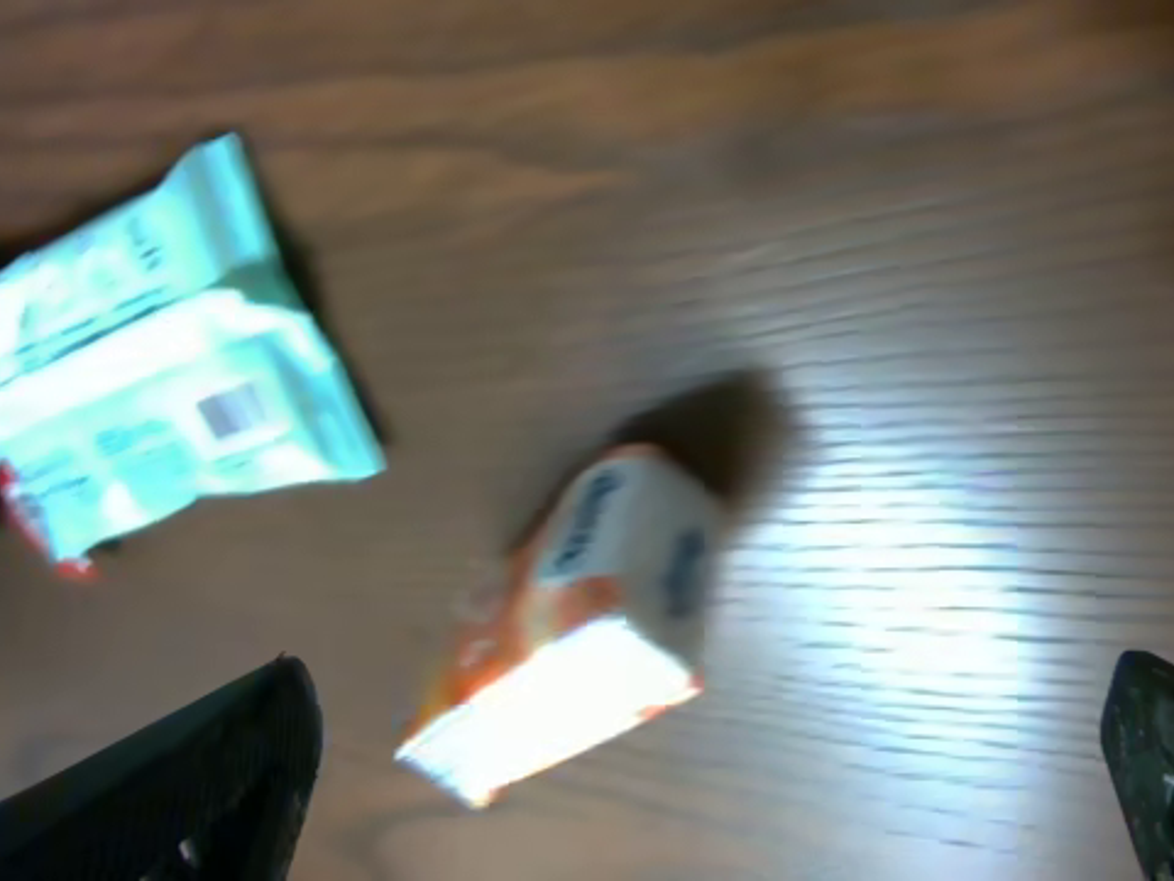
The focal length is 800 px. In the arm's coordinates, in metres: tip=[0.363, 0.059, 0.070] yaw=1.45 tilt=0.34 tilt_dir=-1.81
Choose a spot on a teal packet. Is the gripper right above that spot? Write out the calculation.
Teal packet: pixel (147, 375)
Spot straight below the gripper: (828, 463)
Error right in the image ≈ -0.171 m
Error up in the image ≈ 0.006 m
Image right, in the arm's axes = (cos(yaw), sin(yaw)) = (cos(1.45), sin(1.45)) = (0.121, 0.993)
Image up, in the arm's axes = (-sin(yaw), cos(yaw)) = (-0.993, 0.121)
Move = error right × image right + error up × image up = -0.171 × (0.121, 0.993) + 0.006 × (-0.993, 0.121) = (-0.027, -0.169) m
Goal = tip + move = (0.363, 0.059) + (-0.027, -0.169) = (0.336, -0.110) m
Distance to move = √((-0.027)² + (-0.169)²) = 0.171 m
Lined up (within 0.02 m)? 0.171 ≥ 0.02, so no
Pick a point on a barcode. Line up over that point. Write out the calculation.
Barcode: pixel (233, 414)
Spot straight below the gripper: (828, 463)
Error right in the image ≈ -0.148 m
Error up in the image ≈ -0.003 m
Image right, in the arm's axes = (cos(yaw), sin(yaw)) = (cos(1.45), sin(1.45)) = (0.121, 0.993)
Image up, in the arm's axes = (-sin(yaw), cos(yaw)) = (-0.993, 0.121)
Move = error right × image right + error up × image up = -0.148 × (0.121, 0.993) + (-0.003) × (-0.993, 0.121) = (-0.015, -0.147) m
Goal = tip + move = (0.363, 0.059) + (-0.015, -0.147) = (0.348, -0.088) m
Distance to move = √((-0.015)² + (-0.147)²) = 0.148 m
Lined up before the move (within 0.02 m)? 0.148 ≥ 0.02, so no
